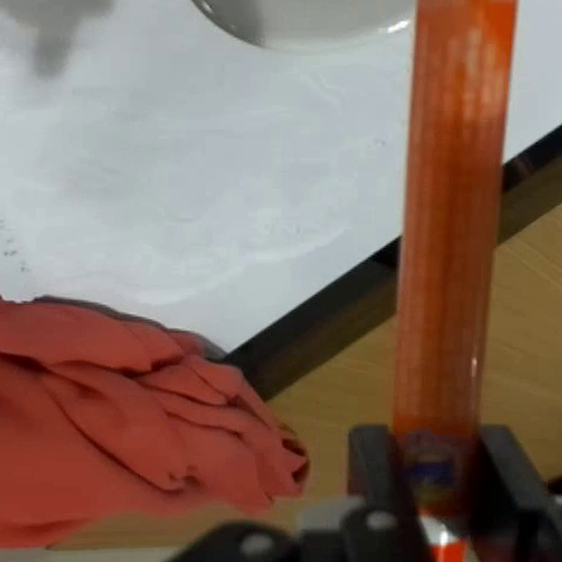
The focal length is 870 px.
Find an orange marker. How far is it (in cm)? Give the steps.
Position in the image: (455, 162)
Endpoints: (401, 262), (490, 270)
Size in the image = √((490 − 401)² + (270 − 262)²) = 89 px
True size ≈ 1.5 cm
Depth = focal length × true size / size in the image = 870 × 1.5 / 89 = 14.7 cm
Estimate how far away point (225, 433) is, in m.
0.553
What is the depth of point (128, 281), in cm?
46.7
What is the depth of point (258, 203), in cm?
44.6
